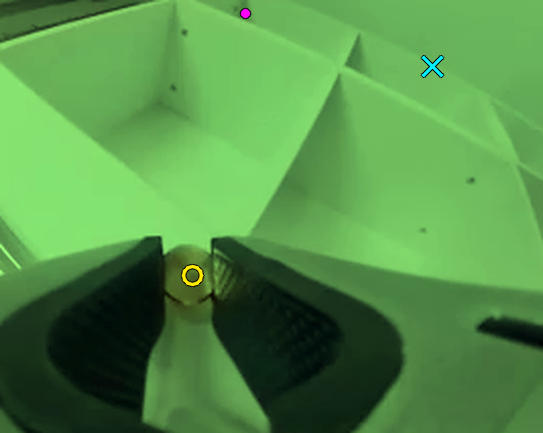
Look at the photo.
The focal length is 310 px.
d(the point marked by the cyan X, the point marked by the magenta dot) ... 48 centimetres.
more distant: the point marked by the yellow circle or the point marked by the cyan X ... The point marked by the cyan X.
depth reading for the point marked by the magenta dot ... 66 centimetres.
